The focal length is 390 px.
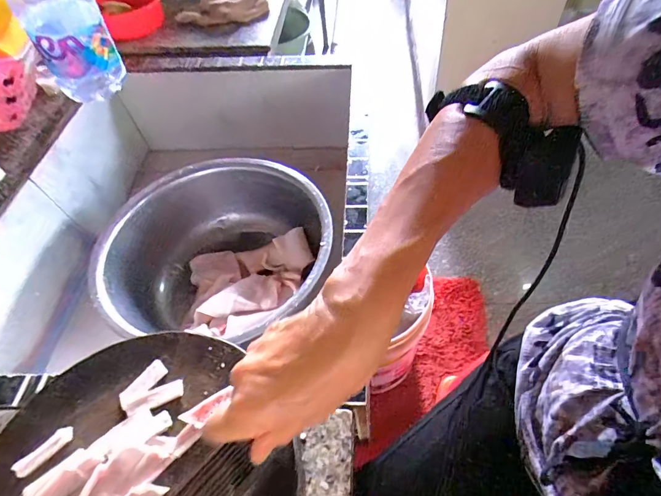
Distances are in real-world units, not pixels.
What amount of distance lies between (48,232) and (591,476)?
2.493 feet

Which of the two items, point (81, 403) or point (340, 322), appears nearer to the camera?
point (340, 322)

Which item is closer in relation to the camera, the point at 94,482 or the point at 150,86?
the point at 94,482

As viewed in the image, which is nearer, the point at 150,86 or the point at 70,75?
the point at 70,75

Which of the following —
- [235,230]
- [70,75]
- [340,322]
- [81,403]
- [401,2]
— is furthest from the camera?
[401,2]

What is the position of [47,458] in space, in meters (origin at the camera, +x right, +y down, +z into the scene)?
(-0.225, 0.169, 0.334)

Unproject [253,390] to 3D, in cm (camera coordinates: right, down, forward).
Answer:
(-4.3, 8.2, 23.0)

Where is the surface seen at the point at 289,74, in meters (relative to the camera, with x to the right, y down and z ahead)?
(-0.071, -0.312, 0.710)

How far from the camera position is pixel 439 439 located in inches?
20.16

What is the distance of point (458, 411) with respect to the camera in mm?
510

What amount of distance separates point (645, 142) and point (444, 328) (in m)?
0.897

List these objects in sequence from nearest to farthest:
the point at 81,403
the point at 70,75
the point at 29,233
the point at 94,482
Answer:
the point at 94,482 → the point at 81,403 → the point at 70,75 → the point at 29,233

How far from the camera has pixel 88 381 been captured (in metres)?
0.376

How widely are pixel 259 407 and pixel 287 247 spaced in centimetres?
45.7

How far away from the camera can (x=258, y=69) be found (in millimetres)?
715

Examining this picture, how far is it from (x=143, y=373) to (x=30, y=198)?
0.408 metres

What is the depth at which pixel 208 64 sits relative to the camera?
0.731 m

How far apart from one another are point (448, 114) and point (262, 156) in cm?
68.9

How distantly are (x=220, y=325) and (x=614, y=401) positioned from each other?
501mm

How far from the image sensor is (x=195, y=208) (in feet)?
2.310

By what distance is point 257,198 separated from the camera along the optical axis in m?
0.697

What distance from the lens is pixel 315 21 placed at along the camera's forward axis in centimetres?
156.2

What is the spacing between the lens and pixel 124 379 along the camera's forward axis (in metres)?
0.368
